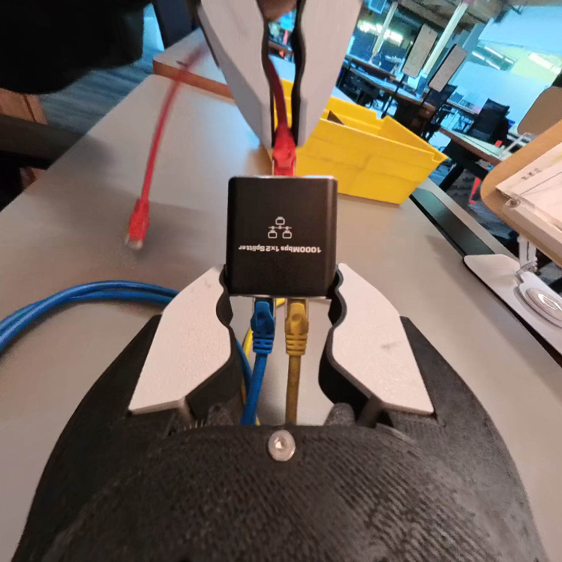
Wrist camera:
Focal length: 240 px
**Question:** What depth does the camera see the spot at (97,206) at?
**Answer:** Approximately 23.1 cm.

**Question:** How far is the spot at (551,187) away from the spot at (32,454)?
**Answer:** Approximately 51.5 cm.

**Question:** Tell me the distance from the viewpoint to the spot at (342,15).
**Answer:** Approximately 9.5 cm.

